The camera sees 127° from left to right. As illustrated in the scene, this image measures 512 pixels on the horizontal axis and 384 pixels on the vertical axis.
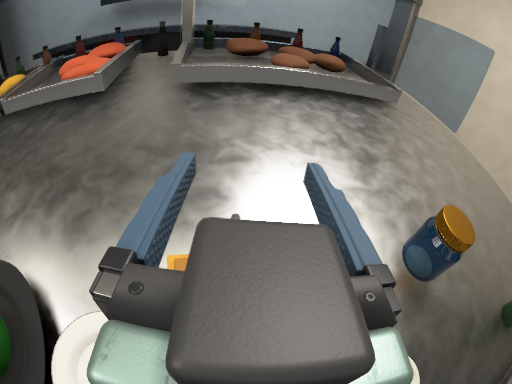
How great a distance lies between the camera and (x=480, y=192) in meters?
0.523

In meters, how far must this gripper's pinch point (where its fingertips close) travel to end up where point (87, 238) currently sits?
0.293

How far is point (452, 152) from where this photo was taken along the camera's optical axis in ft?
2.208

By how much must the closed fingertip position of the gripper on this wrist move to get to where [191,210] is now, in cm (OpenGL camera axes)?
(-9.7, -4.7, -18.2)

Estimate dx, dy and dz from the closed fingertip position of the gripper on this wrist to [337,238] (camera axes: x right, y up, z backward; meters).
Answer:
(0.042, -0.040, 0.065)

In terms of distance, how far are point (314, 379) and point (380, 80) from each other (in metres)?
1.146

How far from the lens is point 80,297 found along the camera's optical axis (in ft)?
0.732

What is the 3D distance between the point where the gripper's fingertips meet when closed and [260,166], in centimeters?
27.6

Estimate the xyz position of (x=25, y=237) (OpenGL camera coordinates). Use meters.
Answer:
(-0.398, -0.079, -0.252)

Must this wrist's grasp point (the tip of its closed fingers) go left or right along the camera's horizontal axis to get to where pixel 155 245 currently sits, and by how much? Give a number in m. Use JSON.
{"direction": "left", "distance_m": 0.037}

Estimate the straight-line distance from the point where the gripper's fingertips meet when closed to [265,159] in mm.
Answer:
295

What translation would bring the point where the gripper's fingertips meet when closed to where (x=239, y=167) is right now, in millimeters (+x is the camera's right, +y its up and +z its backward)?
(-27, 28, -264)

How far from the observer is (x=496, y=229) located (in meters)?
0.412

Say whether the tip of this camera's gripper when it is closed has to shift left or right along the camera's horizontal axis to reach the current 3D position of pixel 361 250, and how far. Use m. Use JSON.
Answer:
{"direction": "right", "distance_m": 0.048}

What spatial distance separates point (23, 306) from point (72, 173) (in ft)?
0.920

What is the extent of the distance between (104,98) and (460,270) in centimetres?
104.5

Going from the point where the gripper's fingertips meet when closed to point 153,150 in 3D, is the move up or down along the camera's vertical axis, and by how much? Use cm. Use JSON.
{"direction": "up", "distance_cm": 6.7}

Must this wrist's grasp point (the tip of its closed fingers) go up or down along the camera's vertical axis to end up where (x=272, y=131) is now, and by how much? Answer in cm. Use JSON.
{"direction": "up", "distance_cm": 12.5}

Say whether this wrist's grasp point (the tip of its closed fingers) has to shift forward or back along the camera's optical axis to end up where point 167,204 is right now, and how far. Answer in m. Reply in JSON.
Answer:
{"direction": "back", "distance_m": 0.062}

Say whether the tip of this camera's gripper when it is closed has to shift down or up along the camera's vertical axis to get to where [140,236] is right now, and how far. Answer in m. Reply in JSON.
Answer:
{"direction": "down", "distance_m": 0.036}
